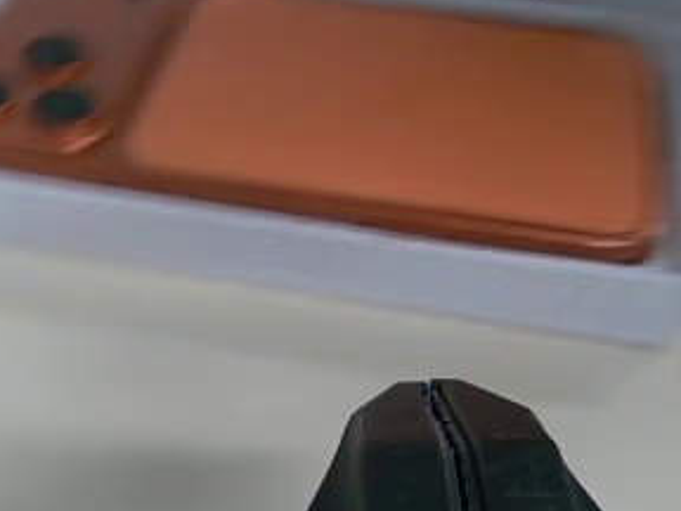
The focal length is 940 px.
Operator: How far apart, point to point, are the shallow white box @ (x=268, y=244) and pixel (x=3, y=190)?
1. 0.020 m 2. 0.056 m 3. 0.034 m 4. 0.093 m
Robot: 2. 0.056 m
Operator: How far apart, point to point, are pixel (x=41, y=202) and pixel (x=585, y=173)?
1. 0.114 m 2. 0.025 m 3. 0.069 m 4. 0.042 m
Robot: 1. 0.114 m
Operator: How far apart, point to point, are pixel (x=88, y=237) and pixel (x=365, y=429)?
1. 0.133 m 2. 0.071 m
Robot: 1. 0.133 m
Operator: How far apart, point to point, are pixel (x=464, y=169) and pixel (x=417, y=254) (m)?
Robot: 0.024 m
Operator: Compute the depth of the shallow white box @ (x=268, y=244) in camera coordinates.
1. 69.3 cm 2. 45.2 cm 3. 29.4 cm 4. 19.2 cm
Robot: 4. 19.2 cm
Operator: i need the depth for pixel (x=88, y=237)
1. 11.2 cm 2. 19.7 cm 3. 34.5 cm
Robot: 2. 19.7 cm
